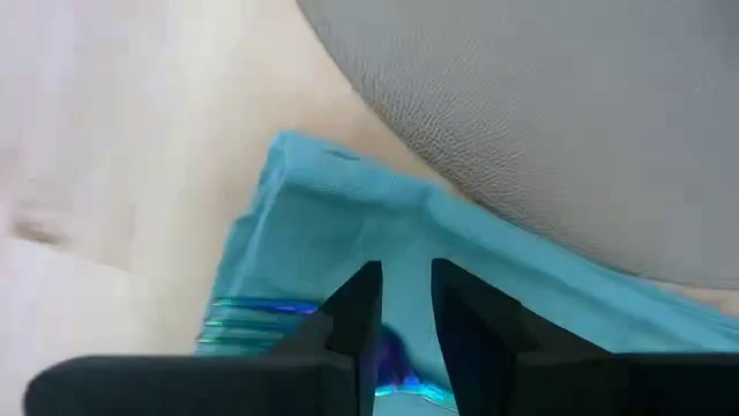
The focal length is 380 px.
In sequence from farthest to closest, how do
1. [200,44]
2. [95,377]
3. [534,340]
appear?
[200,44] > [534,340] > [95,377]

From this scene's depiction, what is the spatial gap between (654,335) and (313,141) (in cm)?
14.2

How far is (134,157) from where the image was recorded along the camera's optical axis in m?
0.122

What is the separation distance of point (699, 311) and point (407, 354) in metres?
0.109

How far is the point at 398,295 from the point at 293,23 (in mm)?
94

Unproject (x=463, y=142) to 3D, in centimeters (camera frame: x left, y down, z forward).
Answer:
(-3.0, -2.3, 12.3)

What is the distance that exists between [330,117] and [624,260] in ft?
0.376

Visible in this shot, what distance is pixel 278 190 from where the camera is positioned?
119mm

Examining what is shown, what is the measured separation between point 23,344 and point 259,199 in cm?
10.5

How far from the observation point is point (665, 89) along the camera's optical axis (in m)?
0.121

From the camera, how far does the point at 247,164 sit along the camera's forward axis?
12.4 cm

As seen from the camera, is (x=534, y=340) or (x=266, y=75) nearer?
(x=534, y=340)

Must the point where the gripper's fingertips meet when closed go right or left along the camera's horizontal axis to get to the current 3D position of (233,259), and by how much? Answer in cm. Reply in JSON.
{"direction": "left", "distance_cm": 5.7}

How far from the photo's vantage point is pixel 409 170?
0.125 metres

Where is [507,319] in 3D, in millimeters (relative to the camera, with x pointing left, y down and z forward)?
(-25, 20, 68)

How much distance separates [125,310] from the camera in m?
0.133

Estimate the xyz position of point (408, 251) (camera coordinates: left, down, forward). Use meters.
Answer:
(-0.012, 0.014, 0.128)

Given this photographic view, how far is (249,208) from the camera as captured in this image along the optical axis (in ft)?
0.414

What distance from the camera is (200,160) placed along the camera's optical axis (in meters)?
0.123

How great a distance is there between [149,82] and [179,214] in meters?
0.043

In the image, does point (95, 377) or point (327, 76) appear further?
point (327, 76)

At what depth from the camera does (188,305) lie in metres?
0.133

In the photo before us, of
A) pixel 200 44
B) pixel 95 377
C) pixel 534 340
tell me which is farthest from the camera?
pixel 200 44

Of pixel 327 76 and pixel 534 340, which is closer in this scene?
pixel 534 340

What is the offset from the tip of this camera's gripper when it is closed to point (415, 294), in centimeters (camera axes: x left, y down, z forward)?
(-0.5, 0.9, 2.0)

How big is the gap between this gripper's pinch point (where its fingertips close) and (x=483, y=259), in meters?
0.035

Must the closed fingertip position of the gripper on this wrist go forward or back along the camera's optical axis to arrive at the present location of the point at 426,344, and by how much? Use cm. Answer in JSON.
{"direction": "forward", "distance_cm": 2.2}
